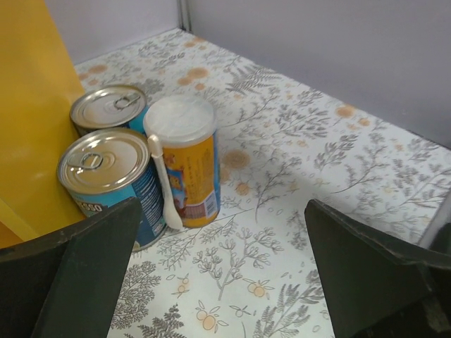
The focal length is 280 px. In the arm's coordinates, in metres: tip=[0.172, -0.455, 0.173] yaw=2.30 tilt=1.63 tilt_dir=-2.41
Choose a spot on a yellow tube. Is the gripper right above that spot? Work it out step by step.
Yellow tube: pixel (187, 165)
Where the gripper would land: (216, 305)
Offset right in the image: about -0.030 m
Offset up in the image: about 0.085 m
Image right, in the arm's axes = (cos(yaw), sin(yaw)) = (cos(2.30), sin(2.30)) = (-0.666, 0.746)
Image up, in the arm's axes = (-sin(yaw), cos(yaw)) = (-0.746, -0.666)
Move = offset right * image right + offset up * image up = -0.030 * (-0.666, 0.746) + 0.085 * (-0.746, -0.666) = (-0.043, -0.079) m
New position = tip + move = (0.172, -0.455) + (-0.043, -0.079) = (0.129, -0.534) m
Distance to move = sqrt((-0.043)^2 + (-0.079)^2) = 0.090 m
Lined up (within 0.02 m)? 0.090 >= 0.02, so no
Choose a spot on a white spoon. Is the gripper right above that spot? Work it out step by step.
White spoon: pixel (164, 186)
Where the gripper would land: (216, 305)
Offset right in the image: about -0.054 m
Offset up in the image: about 0.084 m
Image right, in the arm's axes = (cos(yaw), sin(yaw)) = (cos(2.30), sin(2.30)) = (-0.666, 0.746)
Image up, in the arm's axes = (-sin(yaw), cos(yaw)) = (-0.746, -0.666)
Move = offset right * image right + offset up * image up = -0.054 * (-0.666, 0.746) + 0.084 * (-0.746, -0.666) = (-0.027, -0.096) m
New position = tip + move = (0.172, -0.455) + (-0.027, -0.096) = (0.145, -0.551) m
Distance to move = sqrt((-0.027)^2 + (-0.096)^2) = 0.100 m
Lined up (within 0.02 m)? 0.100 >= 0.02, so no
